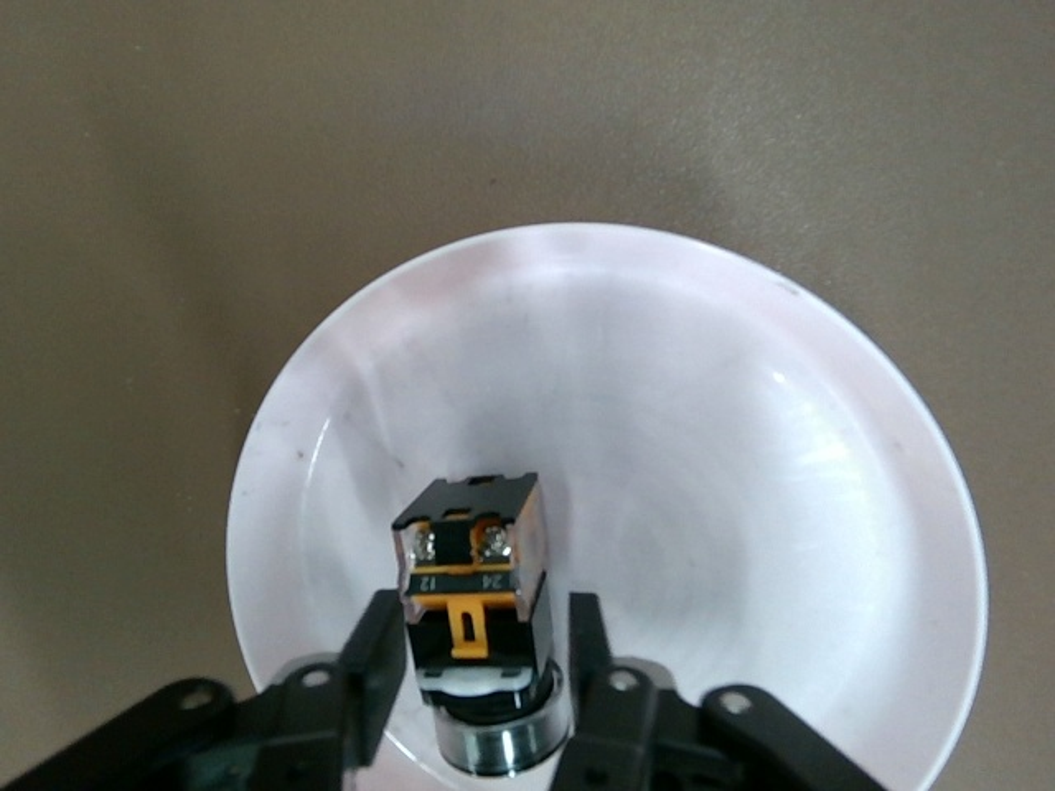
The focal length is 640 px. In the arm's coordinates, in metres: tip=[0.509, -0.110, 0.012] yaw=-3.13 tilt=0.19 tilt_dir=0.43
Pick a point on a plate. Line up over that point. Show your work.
Plate: pixel (755, 495)
Spot straight below the gripper: (489, 630)
Error right in the image ≈ 0.065 m
Error up in the image ≈ 0.036 m
Image right, in the arm's axes = (cos(yaw), sin(yaw)) = (cos(-3.13), sin(-3.13)) = (-1.000, -0.012)
Image up, in the arm's axes = (-sin(yaw), cos(yaw)) = (0.012, -1.000)
Move = error right · image right + error up · image up = 0.065 · (-1.000, -0.012) + 0.036 · (0.012, -1.000) = (-0.065, -0.037) m
New position = tip + move = (0.509, -0.110) + (-0.065, -0.037) = (0.444, -0.147) m
Distance to move = √((-0.065)² + (-0.037)²) = 0.075 m
Lined up before the move (within 0.02 m)? 0.075 ≥ 0.02, so no
